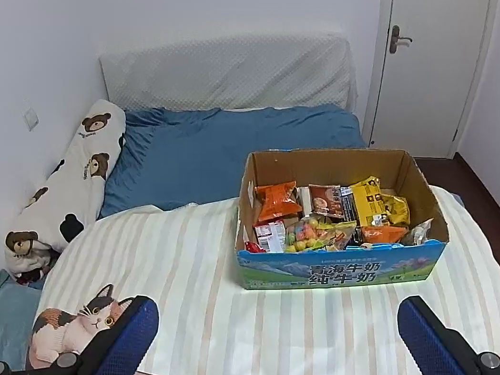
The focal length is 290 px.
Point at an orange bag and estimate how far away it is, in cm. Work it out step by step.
Pixel: (277, 200)
Edges: (270, 185), (278, 219)
Size in pixels = sqrt((278 - 270)^2 + (219 - 185)^2) = 35 px
True size: about 7.1 cm
Distance from the camera = focal length * true size / size in pixels = 290 * 7.1 / 35 = 58.8 cm
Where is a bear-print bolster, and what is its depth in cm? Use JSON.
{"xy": [74, 184], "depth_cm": 105.5}
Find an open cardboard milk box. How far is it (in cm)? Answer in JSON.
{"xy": [341, 272], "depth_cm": 44.9}
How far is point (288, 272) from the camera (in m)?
0.447
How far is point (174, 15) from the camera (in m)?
1.347
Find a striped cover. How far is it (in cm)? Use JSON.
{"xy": [274, 340], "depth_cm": 42.2}
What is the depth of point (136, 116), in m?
1.575
